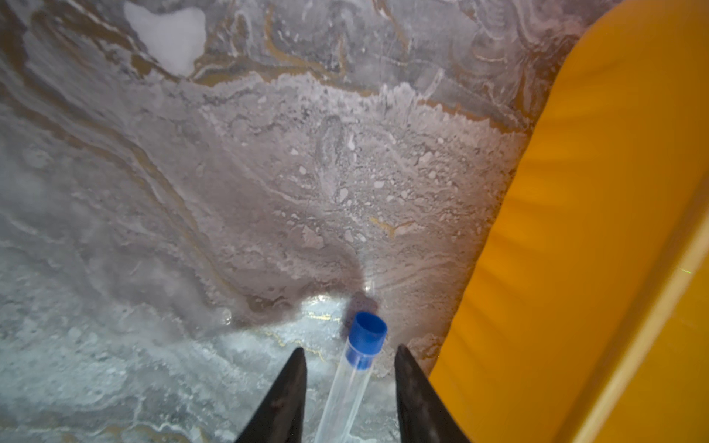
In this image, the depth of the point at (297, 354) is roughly 8.9 cm.
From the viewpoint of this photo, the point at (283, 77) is 8.5 cm away.
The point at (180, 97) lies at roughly 8.0 cm from the camera.
